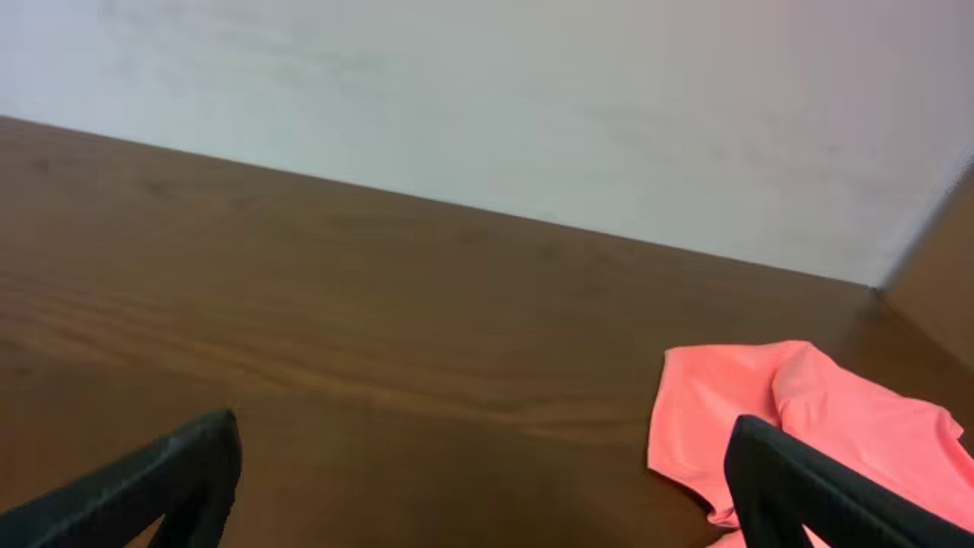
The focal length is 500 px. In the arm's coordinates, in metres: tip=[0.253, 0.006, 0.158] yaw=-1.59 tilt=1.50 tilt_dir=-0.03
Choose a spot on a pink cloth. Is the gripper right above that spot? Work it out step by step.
Pink cloth: at (884, 433)
Spot straight below the gripper: below the image
Gap right in the image ≈ 0.339 m
Gap up in the image ≈ 0.207 m
Image right, in the arm's axes = (cos(yaw), sin(yaw)) = (cos(-1.59), sin(-1.59)) = (-0.019, -1.000)
Image up, in the arm's axes = (-sin(yaw), cos(yaw)) = (1.000, -0.019)
Move = gap right × image right + gap up × image up = 0.339 × (-0.019, -1.000) + 0.207 × (1.000, -0.019) = (0.201, -0.343) m
Target = tip + move = (0.253, 0.006) + (0.201, -0.343) = (0.454, -0.337) m
Length of the move = √(0.201² + (-0.343)²) = 0.398 m
Lined up (within 0.02 m)? 0.398 ≥ 0.02, so no
